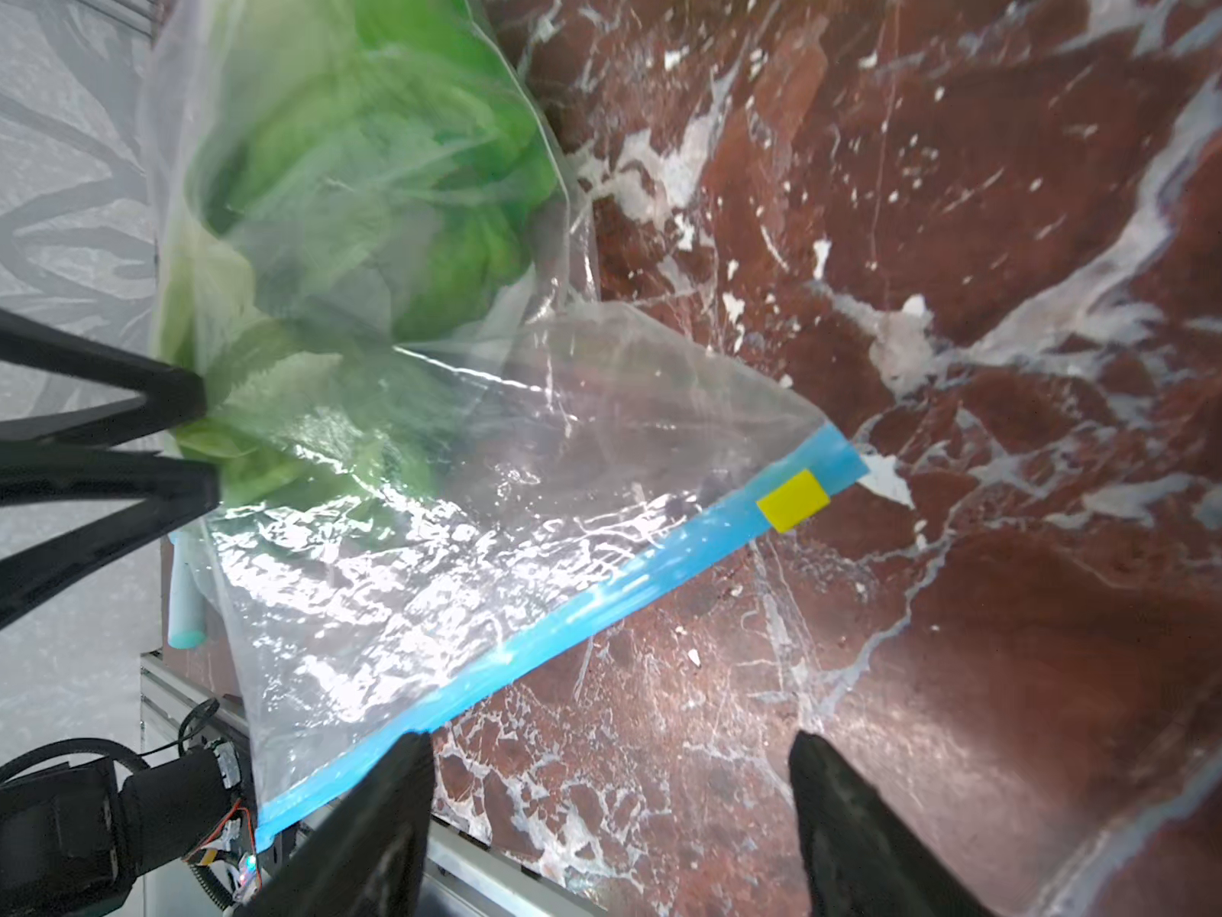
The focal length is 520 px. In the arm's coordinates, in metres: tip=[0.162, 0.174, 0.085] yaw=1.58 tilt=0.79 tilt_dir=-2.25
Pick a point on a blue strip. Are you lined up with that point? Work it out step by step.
Blue strip: at (722, 529)
Spot straight below the gripper: (768, 641)
Gap right in the image ≈ 0.001 m
Gap up in the image ≈ 0.035 m
Image right, in the arm's axes = (cos(yaw), sin(yaw)) = (cos(1.58), sin(1.58)) = (-0.009, 1.000)
Image up, in the arm's axes = (-sin(yaw), cos(yaw)) = (-1.000, -0.009)
Move = gap right × image right + gap up × image up = 0.001 × (-0.009, 1.000) + 0.035 × (-1.000, -0.009) = (-0.035, 0.001) m
New position = tip + move = (0.162, 0.174) + (-0.035, 0.001) = (0.127, 0.175) m
Distance to move = √((-0.035)² + 0.001²) = 0.035 m
Lined up (within 0.02 m)? 0.035 ≥ 0.02, so no
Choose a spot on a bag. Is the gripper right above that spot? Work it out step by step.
Bag: at (365, 243)
Spot straight below the gripper: (768, 641)
Gap right in the image ≈ -0.108 m
Gap up in the image ≈ 0.117 m
Image right, in the arm's axes = (cos(yaw), sin(yaw)) = (cos(1.58), sin(1.58)) = (-0.009, 1.000)
Image up, in the arm's axes = (-sin(yaw), cos(yaw)) = (-1.000, -0.009)
Move = gap right × image right + gap up × image up = -0.108 × (-0.009, 1.000) + 0.117 × (-1.000, -0.009) = (-0.116, -0.109) m
New position = tip + move = (0.162, 0.174) + (-0.116, -0.109) = (0.046, 0.065) m
Distance to move = √((-0.116)² + (-0.109)²) = 0.159 m
Lined up (within 0.02 m)? 0.159 ≥ 0.02, so no
